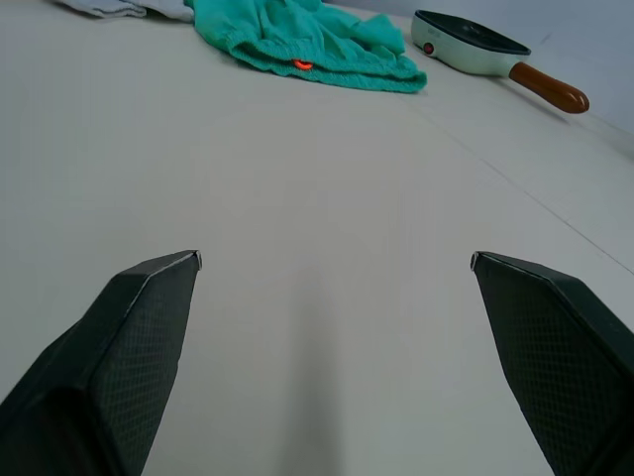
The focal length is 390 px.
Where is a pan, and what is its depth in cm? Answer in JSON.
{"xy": [472, 49], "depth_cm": 56.1}
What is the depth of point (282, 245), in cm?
19.6
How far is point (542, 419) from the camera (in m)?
0.071
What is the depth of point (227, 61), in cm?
36.8
